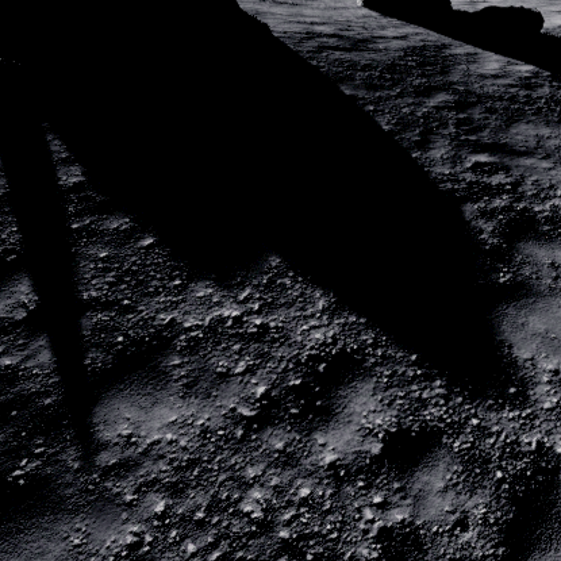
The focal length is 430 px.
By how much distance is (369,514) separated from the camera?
161 inches

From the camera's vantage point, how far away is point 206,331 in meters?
5.29

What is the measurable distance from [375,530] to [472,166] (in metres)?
6.36

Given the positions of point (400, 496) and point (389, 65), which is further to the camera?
point (389, 65)

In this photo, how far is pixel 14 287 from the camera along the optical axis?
5.60 m

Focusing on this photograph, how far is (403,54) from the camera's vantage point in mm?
11612

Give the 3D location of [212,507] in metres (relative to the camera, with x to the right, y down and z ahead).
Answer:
(-0.56, 1.93, 4.14)

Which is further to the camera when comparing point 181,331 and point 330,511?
point 181,331

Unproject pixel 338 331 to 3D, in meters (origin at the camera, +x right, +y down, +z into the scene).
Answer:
(0.73, 0.59, 5.31)

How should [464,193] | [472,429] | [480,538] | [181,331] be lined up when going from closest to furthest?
[480,538], [472,429], [181,331], [464,193]

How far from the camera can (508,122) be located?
8927 mm

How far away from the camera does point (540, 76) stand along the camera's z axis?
10827 mm

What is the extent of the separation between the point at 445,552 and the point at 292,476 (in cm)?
143

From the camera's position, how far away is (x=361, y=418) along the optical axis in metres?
4.63

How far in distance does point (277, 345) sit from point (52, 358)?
7.91 feet

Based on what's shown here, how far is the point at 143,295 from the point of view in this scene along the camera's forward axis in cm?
562

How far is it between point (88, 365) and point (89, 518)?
4.87 feet

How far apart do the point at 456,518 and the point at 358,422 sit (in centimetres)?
116

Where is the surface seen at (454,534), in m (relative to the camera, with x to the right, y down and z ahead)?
(1.54, 2.18, 3.98)

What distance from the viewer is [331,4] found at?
15878 mm

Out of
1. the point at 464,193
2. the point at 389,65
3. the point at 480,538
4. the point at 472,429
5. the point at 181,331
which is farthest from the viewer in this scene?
the point at 389,65

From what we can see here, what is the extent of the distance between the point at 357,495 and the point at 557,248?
4.76 metres

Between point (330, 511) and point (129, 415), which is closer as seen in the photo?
point (330, 511)
